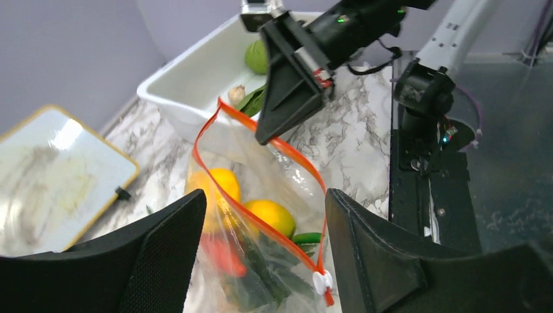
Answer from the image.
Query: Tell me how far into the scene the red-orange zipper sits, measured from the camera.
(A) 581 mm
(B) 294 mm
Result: B
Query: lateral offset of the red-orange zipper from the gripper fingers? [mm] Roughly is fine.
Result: 9 mm right.
